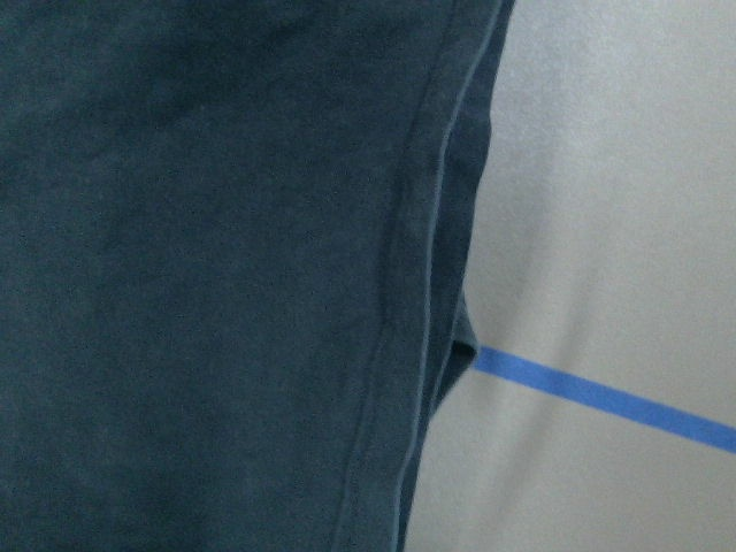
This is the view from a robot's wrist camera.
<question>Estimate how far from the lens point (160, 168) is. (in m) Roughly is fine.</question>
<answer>0.19</answer>
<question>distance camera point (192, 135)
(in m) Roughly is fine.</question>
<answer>0.19</answer>
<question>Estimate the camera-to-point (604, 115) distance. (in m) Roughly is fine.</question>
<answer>0.21</answer>
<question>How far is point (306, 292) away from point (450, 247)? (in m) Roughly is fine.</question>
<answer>0.05</answer>
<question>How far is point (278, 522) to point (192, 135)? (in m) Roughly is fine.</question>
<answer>0.14</answer>
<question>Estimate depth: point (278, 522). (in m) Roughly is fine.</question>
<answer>0.19</answer>
